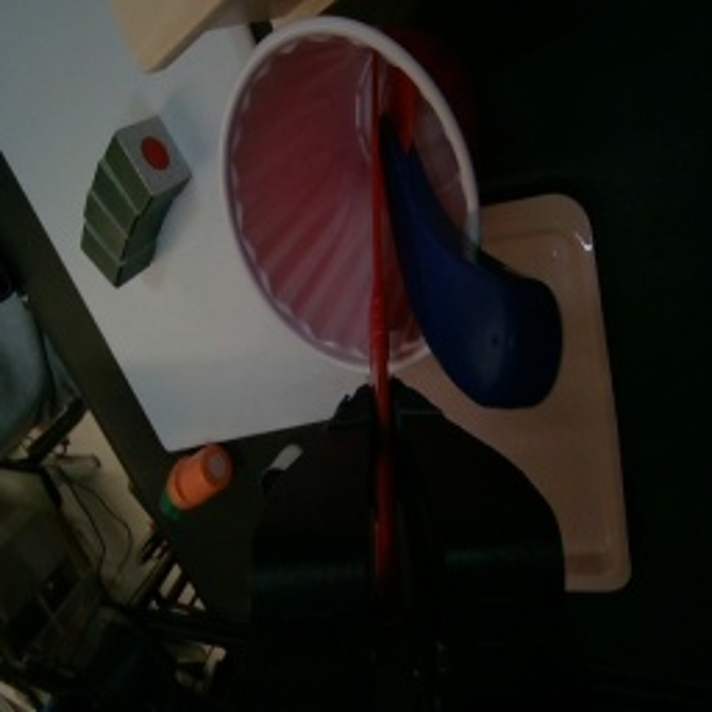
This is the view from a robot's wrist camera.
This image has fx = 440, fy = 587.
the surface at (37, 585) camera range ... 2492mm
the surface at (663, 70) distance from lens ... 185mm
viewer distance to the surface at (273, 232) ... 180mm
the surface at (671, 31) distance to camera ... 179mm
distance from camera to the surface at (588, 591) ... 320mm
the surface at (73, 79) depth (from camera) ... 312mm
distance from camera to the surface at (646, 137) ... 196mm
